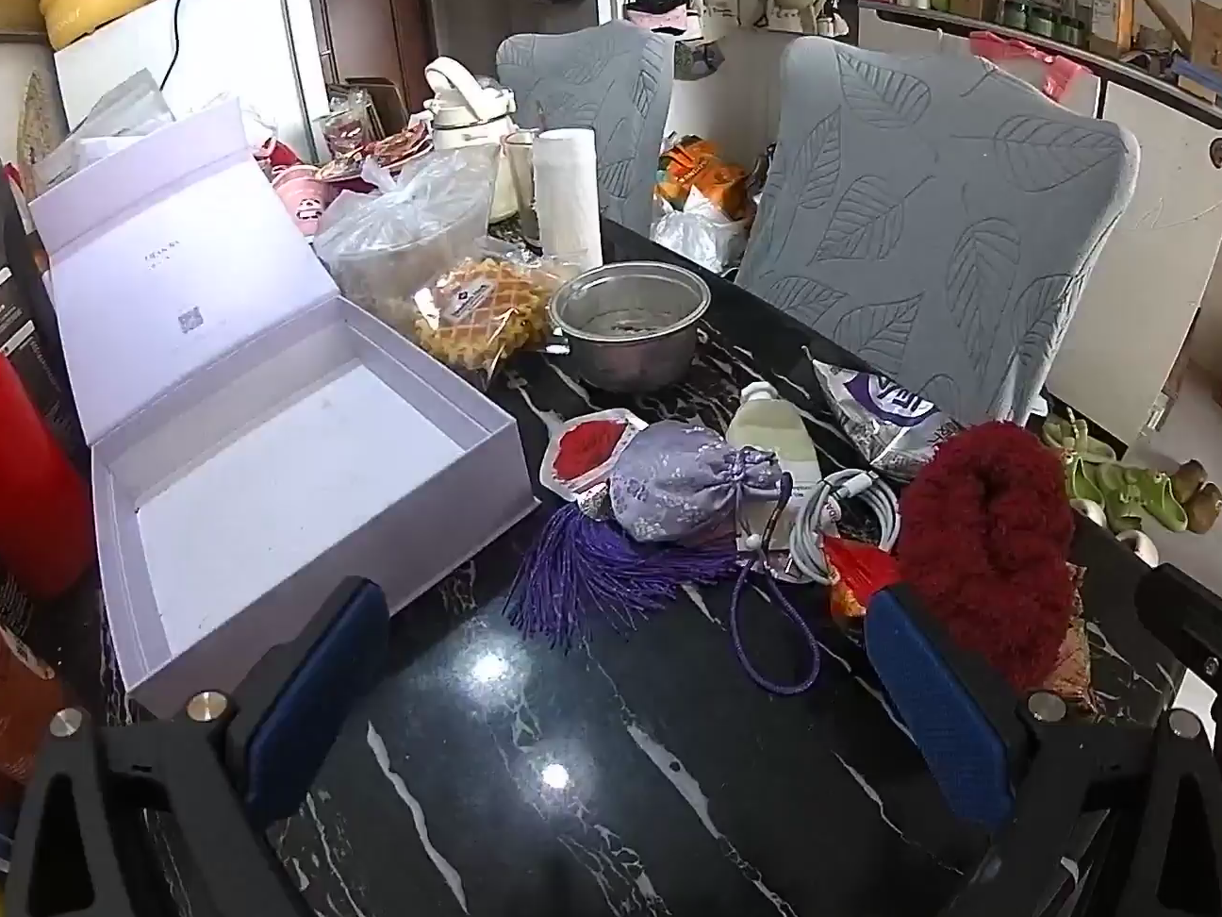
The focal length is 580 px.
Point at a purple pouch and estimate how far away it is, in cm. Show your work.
Pixel: (690, 484)
Opposite edges: (609, 479), (780, 487)
Span in the image = sqrt((780 - 609)^2 + (487 - 479)^2) = 171 px
True span: about 7.8 cm
Depth = focal length * true span / span in the image = 580 * 7.8 / 171 = 26.5 cm
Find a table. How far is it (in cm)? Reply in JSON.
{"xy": [624, 767], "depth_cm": 19.2}
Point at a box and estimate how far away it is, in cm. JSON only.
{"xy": [313, 456], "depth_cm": 33.2}
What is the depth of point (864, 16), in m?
1.303
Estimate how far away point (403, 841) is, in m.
0.166
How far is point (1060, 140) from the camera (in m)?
0.382
